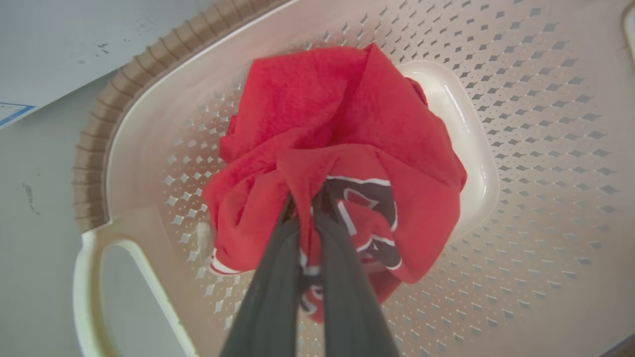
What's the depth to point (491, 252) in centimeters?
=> 22 centimetres
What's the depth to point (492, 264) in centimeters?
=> 21 centimetres
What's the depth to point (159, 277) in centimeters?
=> 13 centimetres
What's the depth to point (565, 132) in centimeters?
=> 18 centimetres
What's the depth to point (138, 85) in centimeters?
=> 10 centimetres
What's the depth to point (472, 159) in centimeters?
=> 25 centimetres
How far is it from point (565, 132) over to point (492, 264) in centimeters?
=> 12 centimetres
